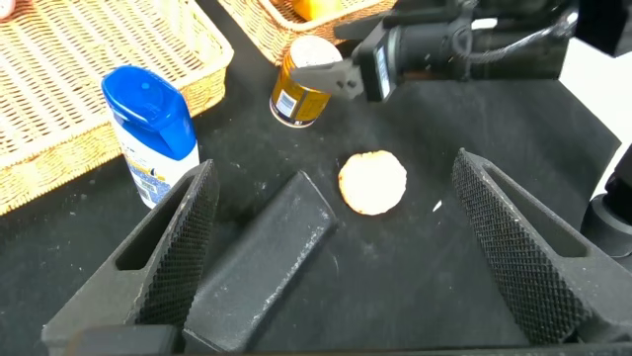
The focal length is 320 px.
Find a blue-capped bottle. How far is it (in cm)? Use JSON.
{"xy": [152, 125], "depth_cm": 17.5}
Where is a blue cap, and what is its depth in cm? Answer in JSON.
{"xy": [145, 102], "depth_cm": 17.6}
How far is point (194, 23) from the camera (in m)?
0.346
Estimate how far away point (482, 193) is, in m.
0.103
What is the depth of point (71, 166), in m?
0.280
